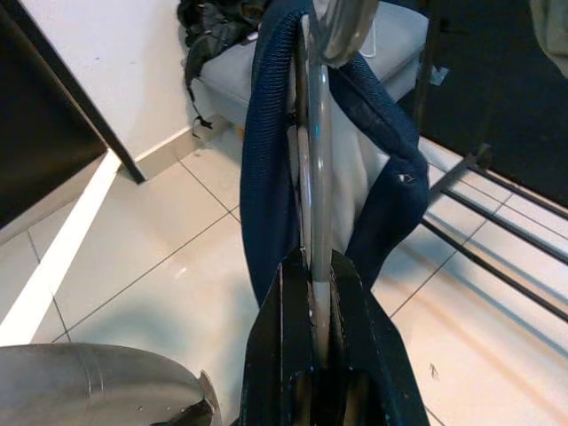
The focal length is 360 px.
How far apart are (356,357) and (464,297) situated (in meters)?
0.906

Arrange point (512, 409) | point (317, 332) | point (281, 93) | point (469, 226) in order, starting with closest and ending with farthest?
point (317, 332) → point (281, 93) → point (512, 409) → point (469, 226)

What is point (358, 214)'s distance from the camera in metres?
0.142

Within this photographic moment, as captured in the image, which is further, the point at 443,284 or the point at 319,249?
the point at 443,284

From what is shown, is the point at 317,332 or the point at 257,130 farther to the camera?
the point at 257,130

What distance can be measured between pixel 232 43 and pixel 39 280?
968mm

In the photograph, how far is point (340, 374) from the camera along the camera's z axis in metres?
0.067

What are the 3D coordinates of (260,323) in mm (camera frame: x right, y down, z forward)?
(-5, 24, 75)

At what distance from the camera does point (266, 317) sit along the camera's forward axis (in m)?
0.076

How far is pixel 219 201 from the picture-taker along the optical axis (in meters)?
1.210

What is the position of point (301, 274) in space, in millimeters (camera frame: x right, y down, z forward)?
(4, 15, 81)

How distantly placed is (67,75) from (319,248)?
1.222 meters

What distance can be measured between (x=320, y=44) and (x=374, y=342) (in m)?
0.058

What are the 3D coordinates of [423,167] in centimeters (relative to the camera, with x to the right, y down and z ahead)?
(5.4, -1.6, 13.7)

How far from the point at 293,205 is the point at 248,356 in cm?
6.7

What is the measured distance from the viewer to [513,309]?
809 mm

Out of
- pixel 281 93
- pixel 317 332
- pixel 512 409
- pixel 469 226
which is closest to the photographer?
pixel 317 332

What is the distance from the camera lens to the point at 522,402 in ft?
2.324

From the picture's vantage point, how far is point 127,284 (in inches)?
42.64

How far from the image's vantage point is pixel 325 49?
0.222ft

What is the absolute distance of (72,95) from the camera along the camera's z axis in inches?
42.62

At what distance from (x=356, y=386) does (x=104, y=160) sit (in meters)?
1.538

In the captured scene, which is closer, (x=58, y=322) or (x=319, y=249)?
(x=319, y=249)
